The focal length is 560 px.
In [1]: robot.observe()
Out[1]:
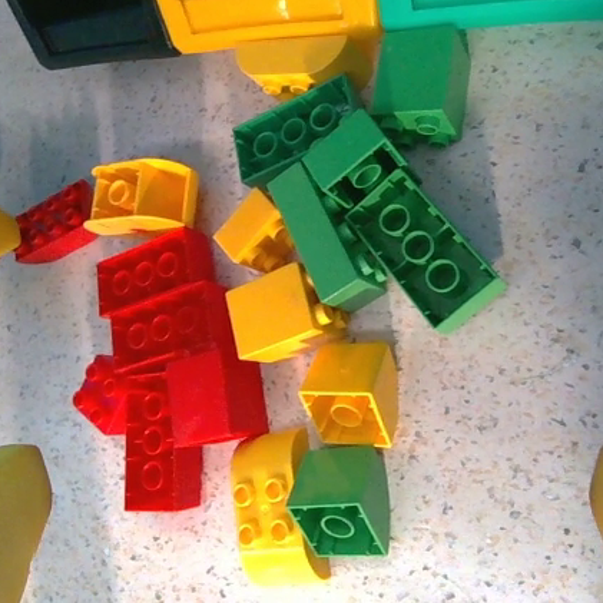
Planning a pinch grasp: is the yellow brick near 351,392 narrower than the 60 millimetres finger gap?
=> Yes
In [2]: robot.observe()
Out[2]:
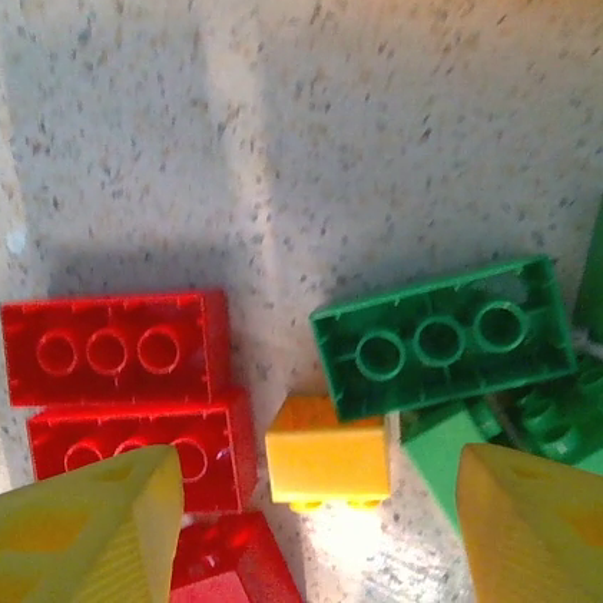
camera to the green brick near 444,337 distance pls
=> 150 millimetres
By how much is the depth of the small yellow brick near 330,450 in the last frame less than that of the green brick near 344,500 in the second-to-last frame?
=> 63 millimetres
